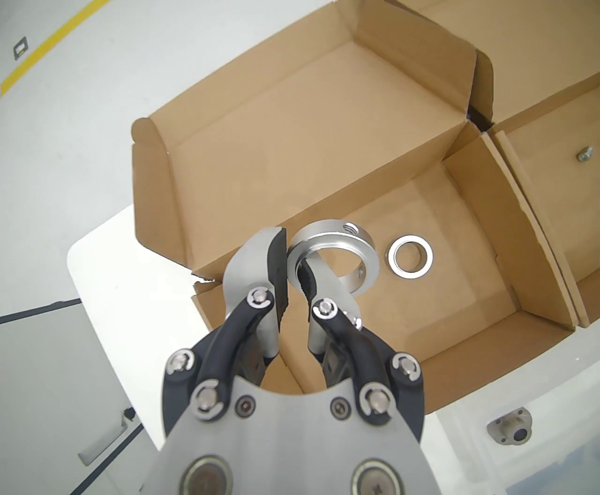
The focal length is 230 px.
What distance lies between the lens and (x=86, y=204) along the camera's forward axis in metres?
1.134

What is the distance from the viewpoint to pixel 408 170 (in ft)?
0.787

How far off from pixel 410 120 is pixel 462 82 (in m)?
0.051

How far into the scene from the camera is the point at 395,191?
10.45 inches

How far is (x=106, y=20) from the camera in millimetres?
1030

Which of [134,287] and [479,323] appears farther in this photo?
[134,287]

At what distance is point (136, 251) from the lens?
0.311 metres

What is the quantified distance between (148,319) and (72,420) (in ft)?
1.232

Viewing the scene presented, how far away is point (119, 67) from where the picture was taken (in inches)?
41.00

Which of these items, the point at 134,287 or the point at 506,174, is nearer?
the point at 506,174

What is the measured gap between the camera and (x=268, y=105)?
290 millimetres

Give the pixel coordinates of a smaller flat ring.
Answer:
[409,256]

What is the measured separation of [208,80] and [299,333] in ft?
1.220

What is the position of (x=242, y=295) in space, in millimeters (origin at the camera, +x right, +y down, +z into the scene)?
(-21, 18, 91)

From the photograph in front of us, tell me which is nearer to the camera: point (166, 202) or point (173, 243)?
point (173, 243)

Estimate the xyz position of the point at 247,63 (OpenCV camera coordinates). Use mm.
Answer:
(-63, -264, 303)

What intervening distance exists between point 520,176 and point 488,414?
0.284m

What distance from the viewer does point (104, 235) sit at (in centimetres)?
31.8

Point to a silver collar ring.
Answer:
(349, 244)
